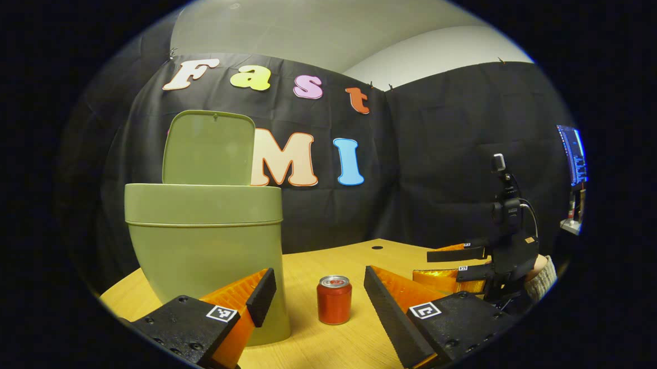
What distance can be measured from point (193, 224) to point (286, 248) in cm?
65.3

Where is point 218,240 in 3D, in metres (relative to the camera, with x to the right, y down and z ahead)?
(-0.107, 0.062, 0.142)

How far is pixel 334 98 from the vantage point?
96.3 cm

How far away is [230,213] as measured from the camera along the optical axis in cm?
15.3

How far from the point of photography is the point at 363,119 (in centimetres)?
103.5

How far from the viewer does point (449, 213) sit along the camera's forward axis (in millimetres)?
781

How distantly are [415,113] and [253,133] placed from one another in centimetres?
106.9

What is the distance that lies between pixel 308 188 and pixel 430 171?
26.87 inches

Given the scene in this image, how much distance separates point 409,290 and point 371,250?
717mm

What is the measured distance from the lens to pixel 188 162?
0.811 ft

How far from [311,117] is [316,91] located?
227 mm

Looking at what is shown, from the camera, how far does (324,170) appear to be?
0.85 metres

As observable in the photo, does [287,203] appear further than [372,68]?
No

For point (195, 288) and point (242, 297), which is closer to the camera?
point (242, 297)

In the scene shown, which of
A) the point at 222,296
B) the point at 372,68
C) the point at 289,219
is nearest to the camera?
the point at 222,296

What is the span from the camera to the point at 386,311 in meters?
0.07

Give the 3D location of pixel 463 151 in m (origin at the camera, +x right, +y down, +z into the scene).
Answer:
(0.749, -0.213, 0.764)

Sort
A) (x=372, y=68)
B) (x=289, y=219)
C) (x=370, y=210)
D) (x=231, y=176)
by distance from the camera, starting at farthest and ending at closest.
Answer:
1. (x=372, y=68)
2. (x=370, y=210)
3. (x=289, y=219)
4. (x=231, y=176)

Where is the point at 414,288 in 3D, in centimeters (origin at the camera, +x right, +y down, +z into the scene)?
(5.6, 7.3, 8.5)

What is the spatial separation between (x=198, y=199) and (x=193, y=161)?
18.3 cm

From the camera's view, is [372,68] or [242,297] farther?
[372,68]

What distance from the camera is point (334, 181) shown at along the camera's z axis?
87.3cm

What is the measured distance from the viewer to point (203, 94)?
588mm
